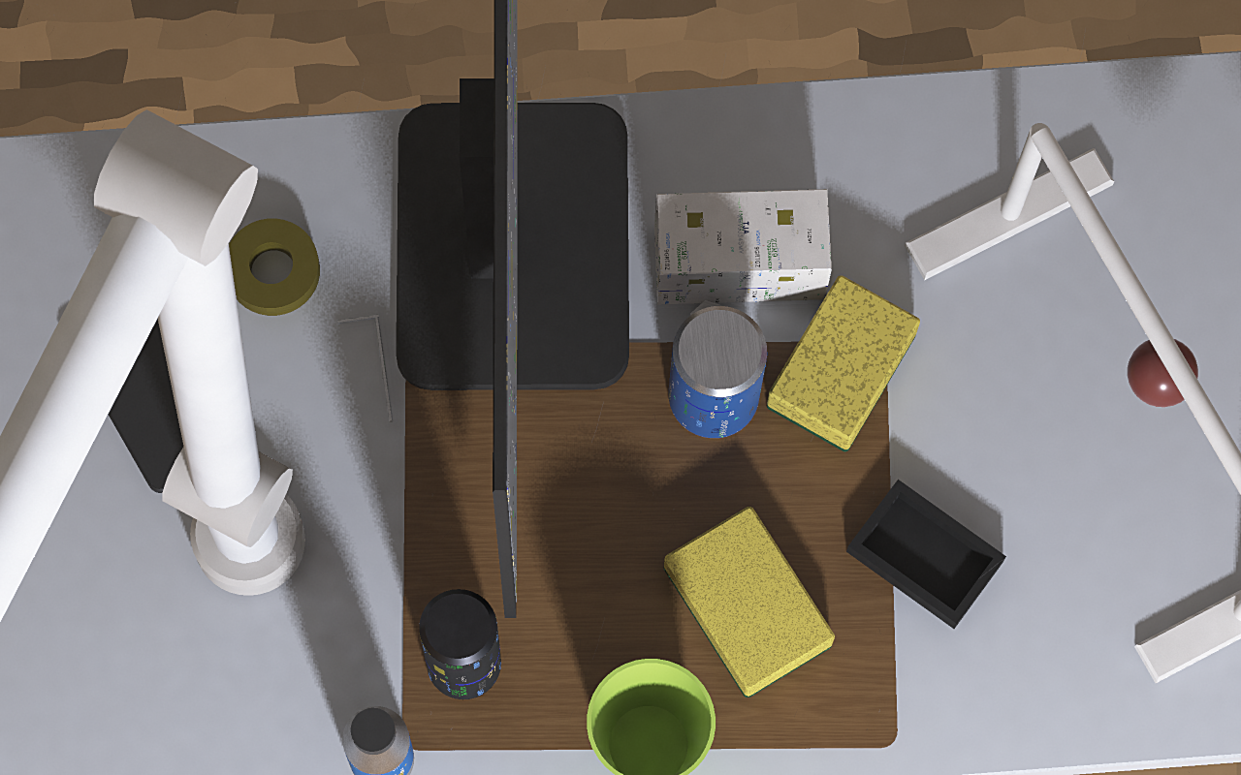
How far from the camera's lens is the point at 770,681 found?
2.507 metres

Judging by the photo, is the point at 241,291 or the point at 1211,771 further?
the point at 1211,771

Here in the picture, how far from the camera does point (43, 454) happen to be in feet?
6.219

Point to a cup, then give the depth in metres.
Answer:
(651, 720), 2.511 metres

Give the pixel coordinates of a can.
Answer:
(461,643)

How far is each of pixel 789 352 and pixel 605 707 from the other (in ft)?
1.019

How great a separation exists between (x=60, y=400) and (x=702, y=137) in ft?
2.785

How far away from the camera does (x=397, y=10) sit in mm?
3588

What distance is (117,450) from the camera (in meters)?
2.565

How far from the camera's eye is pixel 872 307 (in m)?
2.559

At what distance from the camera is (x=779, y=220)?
8.333 ft

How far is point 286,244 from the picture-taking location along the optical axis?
258.9 cm

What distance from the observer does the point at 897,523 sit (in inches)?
100.51

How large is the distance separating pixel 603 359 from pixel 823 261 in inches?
7.01

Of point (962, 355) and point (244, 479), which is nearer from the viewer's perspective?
point (244, 479)

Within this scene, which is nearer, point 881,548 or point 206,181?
point 206,181

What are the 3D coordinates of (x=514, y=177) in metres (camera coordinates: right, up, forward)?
(-0.072, 0.143, 2.404)

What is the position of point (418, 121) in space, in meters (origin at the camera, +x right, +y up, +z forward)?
(-0.150, 0.197, 2.623)

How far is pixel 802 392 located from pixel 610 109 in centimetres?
26.6
